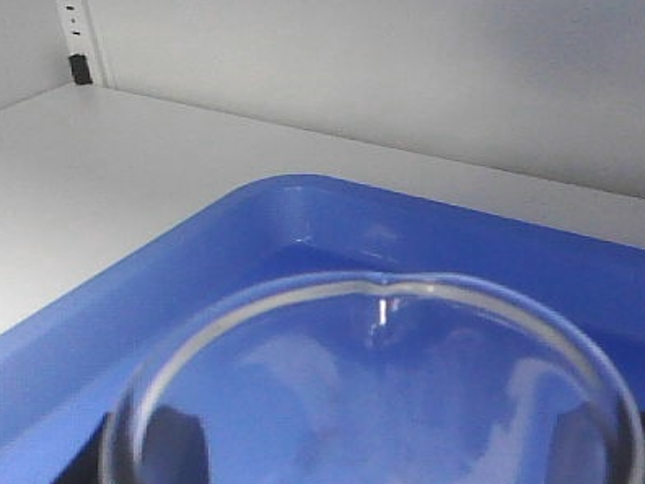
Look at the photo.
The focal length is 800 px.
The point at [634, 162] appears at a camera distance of 43 centimeters.
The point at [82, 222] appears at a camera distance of 47 centimeters.
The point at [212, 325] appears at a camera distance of 11 centimeters.
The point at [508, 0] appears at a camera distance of 44 centimeters.
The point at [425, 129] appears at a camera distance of 51 centimeters.
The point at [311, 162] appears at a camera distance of 51 centimeters.
